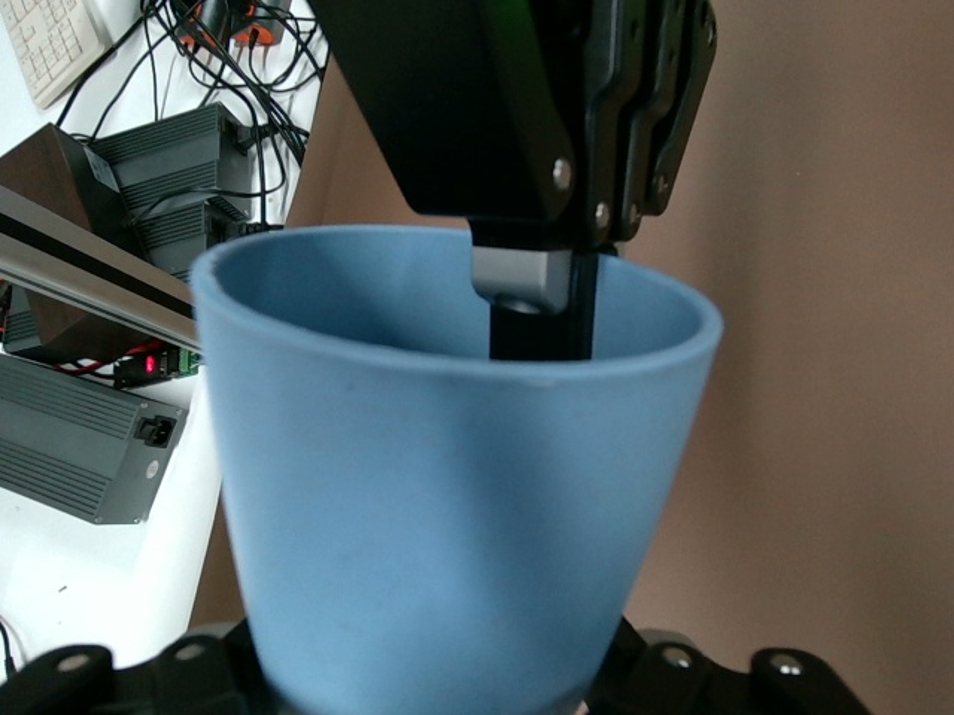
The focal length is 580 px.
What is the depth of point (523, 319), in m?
0.124
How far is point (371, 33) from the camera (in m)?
0.092
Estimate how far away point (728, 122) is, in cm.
51.4
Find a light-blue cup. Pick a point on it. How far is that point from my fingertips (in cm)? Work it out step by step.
Where the fingertips would meet: pixel (445, 582), depth ≈ 16.4 cm
Light-blue cup: pixel (441, 510), depth ≈ 7.6 cm
Forward = object depth − fingertip depth = 7.6 − 16.4 = -8.8 cm
Right of the fingertips ≈ 0.5 cm
Down from the fingertips ≈ -4.3 cm
Distance = √(forward² + right² + down²) = √((-8.8)² + 0.5² + (-4.3)²) = 9.8 cm
